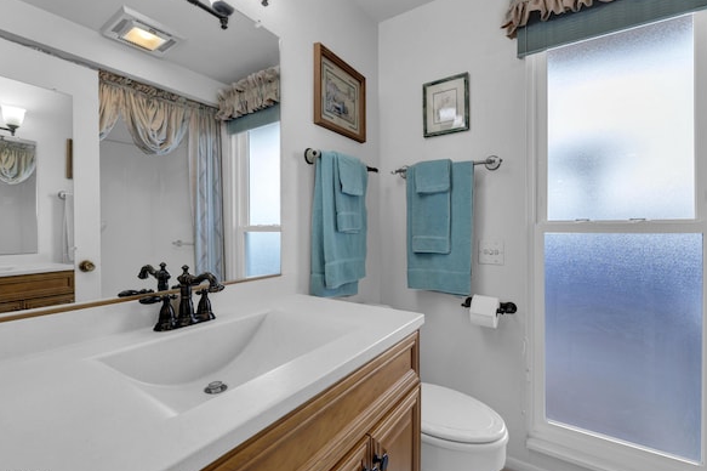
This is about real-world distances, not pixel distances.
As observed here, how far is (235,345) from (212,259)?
1.01 ft

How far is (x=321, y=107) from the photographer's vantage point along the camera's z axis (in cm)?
150

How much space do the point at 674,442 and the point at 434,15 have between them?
221 centimetres

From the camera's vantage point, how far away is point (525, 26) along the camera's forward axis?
1481 millimetres

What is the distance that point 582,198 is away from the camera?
1.43 m

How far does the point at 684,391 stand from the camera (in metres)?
1.25

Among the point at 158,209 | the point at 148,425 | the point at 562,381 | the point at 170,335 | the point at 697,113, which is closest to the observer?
the point at 148,425

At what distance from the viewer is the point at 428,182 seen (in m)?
1.66

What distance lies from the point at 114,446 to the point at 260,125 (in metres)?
1.11

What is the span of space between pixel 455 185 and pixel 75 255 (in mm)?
1470

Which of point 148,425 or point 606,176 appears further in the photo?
point 606,176

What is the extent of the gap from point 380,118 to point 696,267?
5.26ft

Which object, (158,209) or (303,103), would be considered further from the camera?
(303,103)

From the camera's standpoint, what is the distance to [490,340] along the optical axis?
1.62 m

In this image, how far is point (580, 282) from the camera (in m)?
1.44

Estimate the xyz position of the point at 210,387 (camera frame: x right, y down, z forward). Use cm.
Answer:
(-34, 36, 78)

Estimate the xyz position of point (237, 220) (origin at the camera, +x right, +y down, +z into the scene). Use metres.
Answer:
(-0.43, -0.05, 1.20)

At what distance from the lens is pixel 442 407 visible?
128 cm

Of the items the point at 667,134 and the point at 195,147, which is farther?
the point at 667,134

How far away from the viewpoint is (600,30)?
1324mm

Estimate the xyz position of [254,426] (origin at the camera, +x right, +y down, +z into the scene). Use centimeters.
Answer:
(-14, 27, 45)

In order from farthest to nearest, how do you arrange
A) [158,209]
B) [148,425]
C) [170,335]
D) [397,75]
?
[397,75] > [158,209] > [170,335] > [148,425]

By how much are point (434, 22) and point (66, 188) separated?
1.82 m
